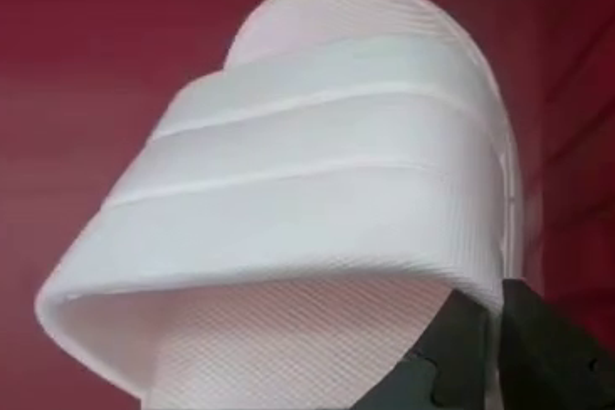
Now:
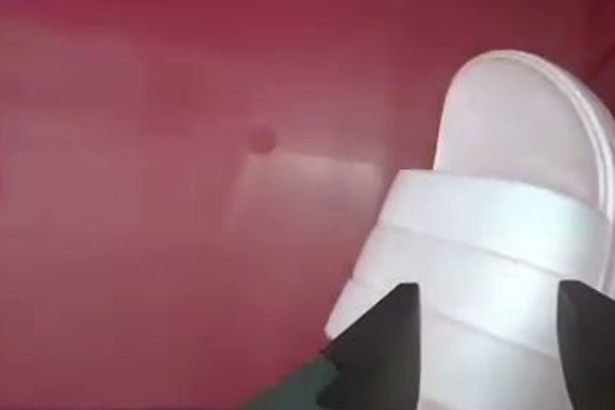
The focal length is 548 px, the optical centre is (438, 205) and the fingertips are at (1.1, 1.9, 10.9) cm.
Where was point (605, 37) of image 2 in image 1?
[561, 59]
